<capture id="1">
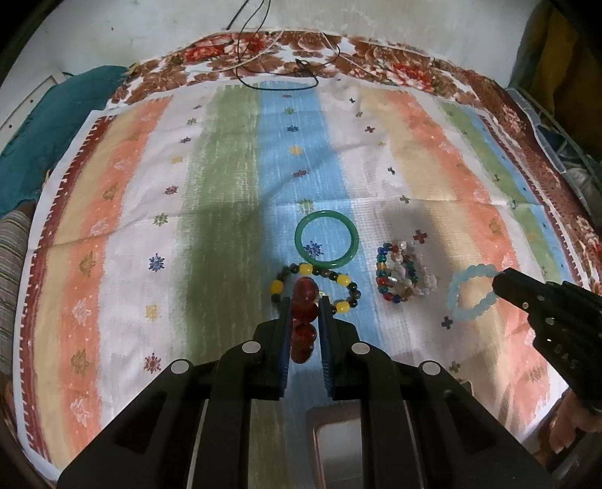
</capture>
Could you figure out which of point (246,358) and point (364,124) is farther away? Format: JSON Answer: {"result": "point (364,124)"}
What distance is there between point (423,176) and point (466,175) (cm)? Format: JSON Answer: {"result_cm": 13}
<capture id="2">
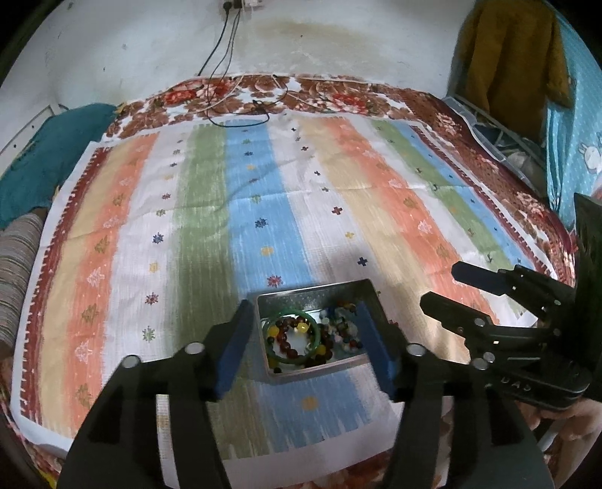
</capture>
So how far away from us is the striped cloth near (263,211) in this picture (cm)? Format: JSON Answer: {"result_cm": 41}
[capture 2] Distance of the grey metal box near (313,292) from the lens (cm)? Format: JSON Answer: {"result_cm": 27}
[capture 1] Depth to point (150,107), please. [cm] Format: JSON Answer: {"result_cm": 39}
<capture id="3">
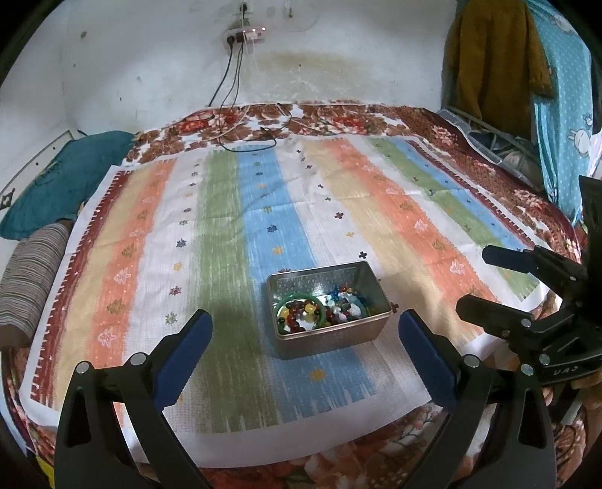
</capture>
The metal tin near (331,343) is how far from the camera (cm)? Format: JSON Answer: {"result_cm": 26}
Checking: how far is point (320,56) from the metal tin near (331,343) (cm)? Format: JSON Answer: {"result_cm": 115}
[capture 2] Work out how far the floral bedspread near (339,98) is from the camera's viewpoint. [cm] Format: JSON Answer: {"result_cm": 79}
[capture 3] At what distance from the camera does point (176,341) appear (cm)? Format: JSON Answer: {"result_cm": 8}
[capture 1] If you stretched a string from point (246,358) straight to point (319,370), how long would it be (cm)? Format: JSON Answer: {"result_cm": 16}
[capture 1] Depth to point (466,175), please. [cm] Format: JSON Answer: {"result_cm": 36}
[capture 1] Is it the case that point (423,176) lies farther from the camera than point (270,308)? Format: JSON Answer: {"result": true}
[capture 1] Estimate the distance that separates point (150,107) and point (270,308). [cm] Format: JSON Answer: {"result_cm": 55}
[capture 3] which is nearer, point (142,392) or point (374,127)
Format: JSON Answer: {"result": "point (142,392)"}
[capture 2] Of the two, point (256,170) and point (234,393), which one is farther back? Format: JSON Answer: {"result": "point (256,170)"}
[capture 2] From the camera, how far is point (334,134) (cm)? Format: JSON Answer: {"result_cm": 63}
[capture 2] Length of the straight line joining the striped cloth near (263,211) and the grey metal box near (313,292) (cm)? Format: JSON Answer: {"result_cm": 20}
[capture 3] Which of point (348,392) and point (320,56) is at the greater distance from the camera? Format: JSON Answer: {"result": "point (320,56)"}
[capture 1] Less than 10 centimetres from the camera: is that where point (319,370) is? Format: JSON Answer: {"result": false}
